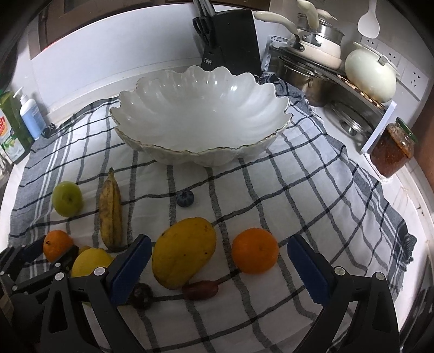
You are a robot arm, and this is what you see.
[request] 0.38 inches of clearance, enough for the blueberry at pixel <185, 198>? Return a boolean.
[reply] false
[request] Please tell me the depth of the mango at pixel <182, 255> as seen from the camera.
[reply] 5.2 inches
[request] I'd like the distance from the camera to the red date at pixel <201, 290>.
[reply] 5.2 inches
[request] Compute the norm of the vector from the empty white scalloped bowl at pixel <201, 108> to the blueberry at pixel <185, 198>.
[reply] 8.1 inches
